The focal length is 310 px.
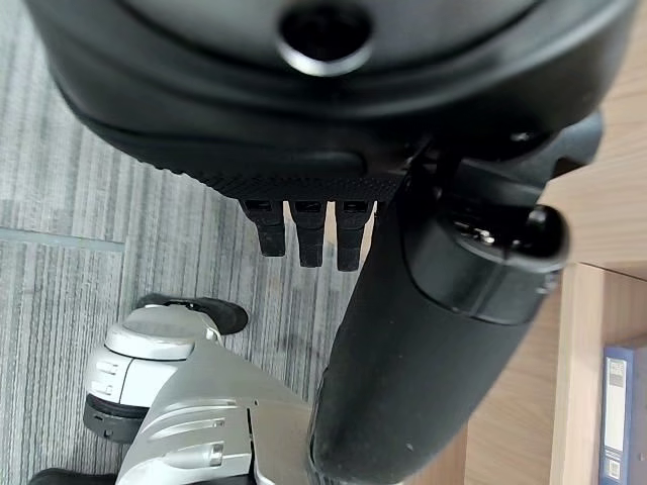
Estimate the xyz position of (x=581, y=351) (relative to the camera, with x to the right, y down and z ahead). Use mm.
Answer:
(306, 122, 389)

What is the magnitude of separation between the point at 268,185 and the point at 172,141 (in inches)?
1.32

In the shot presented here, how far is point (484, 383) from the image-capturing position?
66 mm

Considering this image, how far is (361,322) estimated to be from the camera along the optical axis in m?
0.071

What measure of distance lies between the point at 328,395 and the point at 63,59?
91 mm

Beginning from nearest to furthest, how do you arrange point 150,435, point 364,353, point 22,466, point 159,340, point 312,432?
1. point 364,353
2. point 312,432
3. point 150,435
4. point 159,340
5. point 22,466

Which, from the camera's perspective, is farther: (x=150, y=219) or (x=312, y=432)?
(x=150, y=219)

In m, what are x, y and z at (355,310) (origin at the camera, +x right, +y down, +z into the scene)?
(0.004, 0.014, 0.074)

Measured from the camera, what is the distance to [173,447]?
14.5 cm

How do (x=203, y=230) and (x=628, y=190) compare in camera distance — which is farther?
(x=203, y=230)

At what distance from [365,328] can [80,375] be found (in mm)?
612

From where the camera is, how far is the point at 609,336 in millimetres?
427

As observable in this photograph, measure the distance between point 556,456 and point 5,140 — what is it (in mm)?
866

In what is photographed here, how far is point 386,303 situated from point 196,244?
572mm

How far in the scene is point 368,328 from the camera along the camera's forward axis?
6.9 cm

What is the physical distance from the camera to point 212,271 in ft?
1.899

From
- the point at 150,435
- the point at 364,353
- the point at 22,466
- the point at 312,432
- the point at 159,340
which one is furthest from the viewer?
the point at 22,466

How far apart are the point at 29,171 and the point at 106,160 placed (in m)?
0.099

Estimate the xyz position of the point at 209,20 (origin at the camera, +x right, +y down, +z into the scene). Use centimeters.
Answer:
(-1.6, -3.0, 3.9)

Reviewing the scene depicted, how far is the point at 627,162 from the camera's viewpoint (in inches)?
12.74

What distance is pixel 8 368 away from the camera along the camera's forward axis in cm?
44.1

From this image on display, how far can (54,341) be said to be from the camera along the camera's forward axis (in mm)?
469
